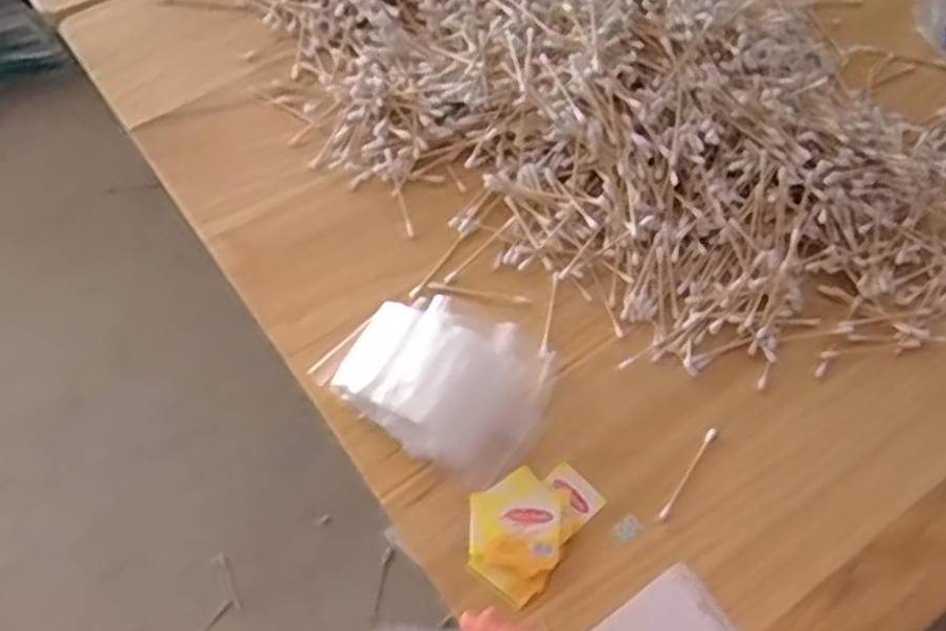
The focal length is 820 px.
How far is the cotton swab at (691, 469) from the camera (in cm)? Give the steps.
Opposite edges: (716, 427), (659, 522)
Physical size ≈ 6.9 cm
Size in pixels = √((716 − 659)² + (522 − 427)²) = 111 px
Depth = focal length × physical size / size in pixels = 820 × 6.9 / 111 = 51.0 cm
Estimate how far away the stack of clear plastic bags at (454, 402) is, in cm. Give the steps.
Opposite edges: (357, 332), (533, 439)
Physical size ≈ 12.9 cm
Size in pixels = √((533 − 357)² + (439 − 332)²) = 206 px
Depth = focal length × physical size / size in pixels = 820 × 12.9 / 206 = 51.3 cm
